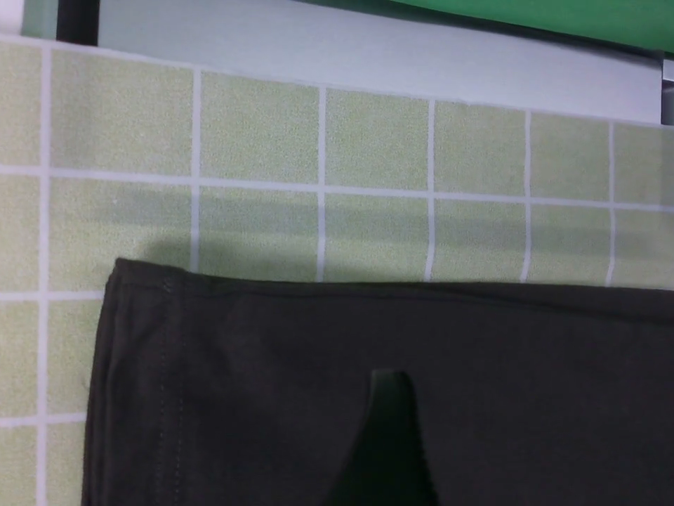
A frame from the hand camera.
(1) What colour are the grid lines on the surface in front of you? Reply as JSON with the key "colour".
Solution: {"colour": "white"}
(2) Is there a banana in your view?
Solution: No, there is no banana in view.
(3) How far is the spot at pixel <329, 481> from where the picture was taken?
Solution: 23.4 centimeters
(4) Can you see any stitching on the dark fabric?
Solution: Yes, near its left edge.
